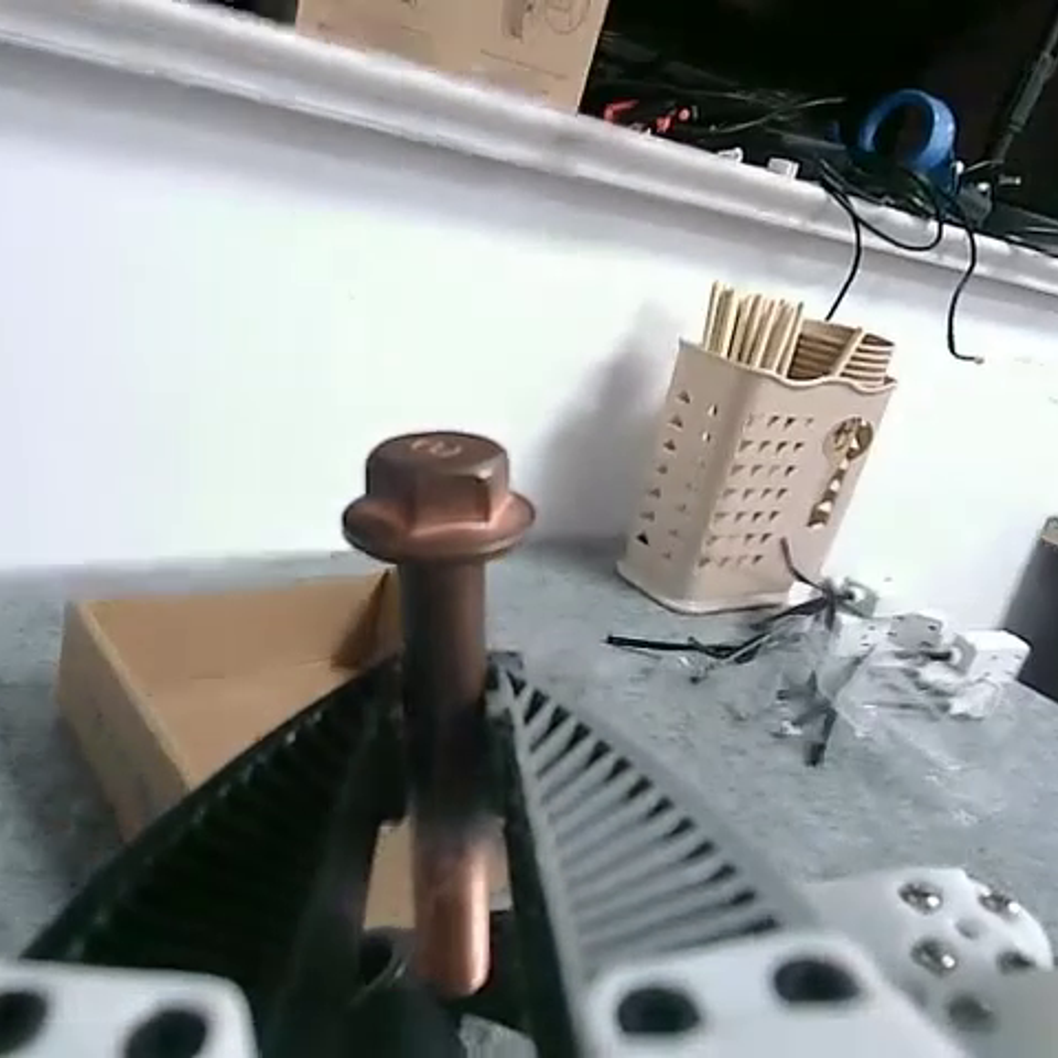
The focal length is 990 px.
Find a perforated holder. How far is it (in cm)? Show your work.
Pixel: (759, 450)
Endpoints: (719, 610), (783, 380)
Apparent size = √((783 − 719)² + (610 − 380)²) = 239 px
Actual size ≈ 16.0 cm
Distance = focal length × actual size / apparent size = 990 × 16.0 / 239 = 66.3 cm
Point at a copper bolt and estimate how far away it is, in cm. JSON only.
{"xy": [439, 512], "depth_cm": 11.4}
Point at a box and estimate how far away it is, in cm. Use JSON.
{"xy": [175, 682], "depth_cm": 42.2}
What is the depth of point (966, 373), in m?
0.954
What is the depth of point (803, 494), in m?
0.694
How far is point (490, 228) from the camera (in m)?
0.570
